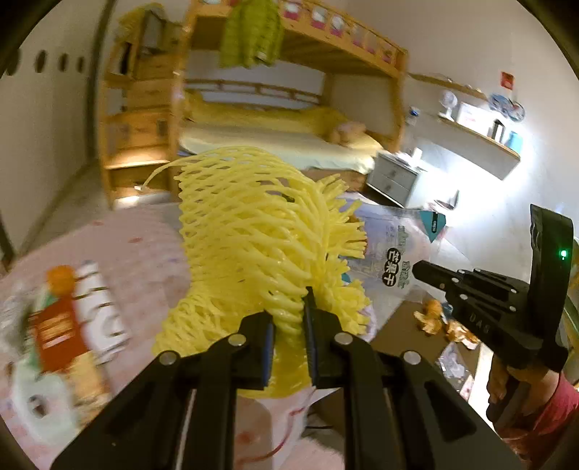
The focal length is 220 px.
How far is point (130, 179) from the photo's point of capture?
1.118 meters

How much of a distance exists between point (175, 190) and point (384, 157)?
1.572m

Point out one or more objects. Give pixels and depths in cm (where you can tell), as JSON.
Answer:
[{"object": "red booklet", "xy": [58, 333]}, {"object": "yellow foam net", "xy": [261, 231]}, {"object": "table", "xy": [138, 246], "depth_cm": 29.7}, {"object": "wrapper", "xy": [394, 253], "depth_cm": 20.0}]

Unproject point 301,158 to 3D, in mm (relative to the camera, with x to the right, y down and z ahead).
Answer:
(89, -584, 1439)

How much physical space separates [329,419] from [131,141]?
1.741 m

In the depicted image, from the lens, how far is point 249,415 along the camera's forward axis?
0.155 meters

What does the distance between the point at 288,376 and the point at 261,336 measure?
4.0 cm

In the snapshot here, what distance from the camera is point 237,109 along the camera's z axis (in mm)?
2056

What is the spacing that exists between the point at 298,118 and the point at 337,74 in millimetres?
964

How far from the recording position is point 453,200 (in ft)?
4.787

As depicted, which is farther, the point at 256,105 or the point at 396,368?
the point at 256,105

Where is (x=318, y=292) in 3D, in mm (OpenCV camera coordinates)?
(15, 25, 113)

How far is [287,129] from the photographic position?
7.159 ft

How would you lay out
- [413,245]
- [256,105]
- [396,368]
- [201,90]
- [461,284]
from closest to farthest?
[396,368]
[461,284]
[413,245]
[201,90]
[256,105]

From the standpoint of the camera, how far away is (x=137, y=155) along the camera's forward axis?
1082 millimetres

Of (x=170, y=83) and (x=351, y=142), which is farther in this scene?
(x=351, y=142)

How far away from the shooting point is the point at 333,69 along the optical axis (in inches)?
86.28

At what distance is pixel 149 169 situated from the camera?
1.151 metres
